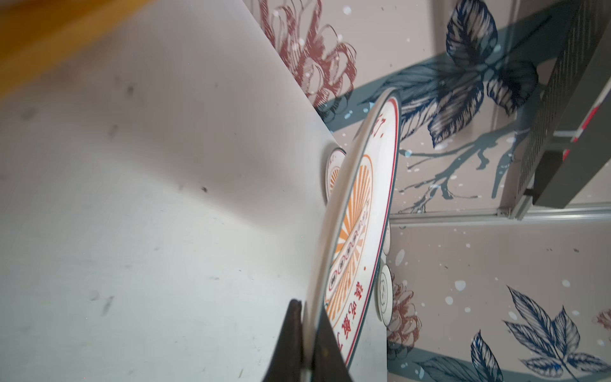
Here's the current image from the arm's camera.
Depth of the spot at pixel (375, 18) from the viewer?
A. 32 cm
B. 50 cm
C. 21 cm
A.
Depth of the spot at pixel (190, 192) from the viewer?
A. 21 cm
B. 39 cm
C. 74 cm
A.
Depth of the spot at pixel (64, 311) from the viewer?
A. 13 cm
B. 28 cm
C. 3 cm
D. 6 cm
A.
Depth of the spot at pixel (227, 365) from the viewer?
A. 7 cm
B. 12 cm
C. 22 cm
C.
